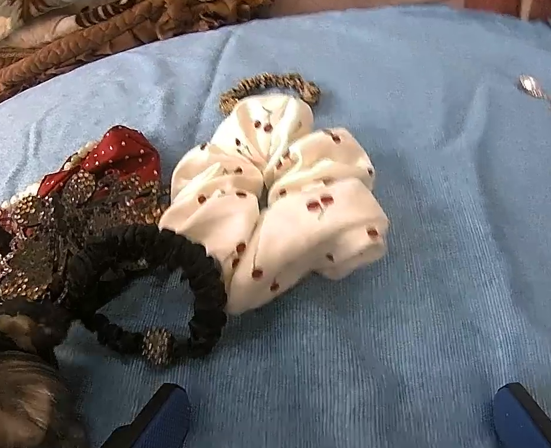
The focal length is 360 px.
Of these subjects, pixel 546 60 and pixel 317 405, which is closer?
pixel 317 405

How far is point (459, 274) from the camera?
12.2cm

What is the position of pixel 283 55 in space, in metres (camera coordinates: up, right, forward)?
(0.140, 0.001, 0.280)

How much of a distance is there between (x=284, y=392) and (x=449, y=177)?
4.83 inches

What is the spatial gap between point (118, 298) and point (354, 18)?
1.180 ft

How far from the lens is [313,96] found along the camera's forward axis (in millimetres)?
213

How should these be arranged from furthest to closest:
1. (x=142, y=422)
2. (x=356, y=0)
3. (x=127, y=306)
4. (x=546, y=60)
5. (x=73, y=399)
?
1. (x=356, y=0)
2. (x=546, y=60)
3. (x=127, y=306)
4. (x=73, y=399)
5. (x=142, y=422)

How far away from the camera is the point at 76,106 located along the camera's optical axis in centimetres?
29.0

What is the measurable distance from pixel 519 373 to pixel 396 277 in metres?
0.06

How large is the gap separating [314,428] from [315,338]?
3.0 centimetres

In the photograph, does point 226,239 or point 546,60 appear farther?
point 546,60

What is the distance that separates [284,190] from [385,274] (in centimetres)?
4.8

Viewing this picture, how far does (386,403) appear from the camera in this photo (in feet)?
0.31

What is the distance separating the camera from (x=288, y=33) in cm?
32.4

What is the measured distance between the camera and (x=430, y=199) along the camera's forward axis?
0.15 metres

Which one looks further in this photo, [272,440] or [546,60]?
[546,60]

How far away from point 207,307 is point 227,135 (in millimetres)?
78

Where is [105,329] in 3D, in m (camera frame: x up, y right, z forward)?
(-0.035, -0.063, 0.119)

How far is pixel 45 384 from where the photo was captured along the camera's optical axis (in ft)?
0.30

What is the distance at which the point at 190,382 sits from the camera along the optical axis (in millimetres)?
111

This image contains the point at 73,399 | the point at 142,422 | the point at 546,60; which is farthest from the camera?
the point at 546,60

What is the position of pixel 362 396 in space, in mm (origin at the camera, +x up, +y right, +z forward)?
(-52, 25, 98)

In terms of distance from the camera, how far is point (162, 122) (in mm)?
228
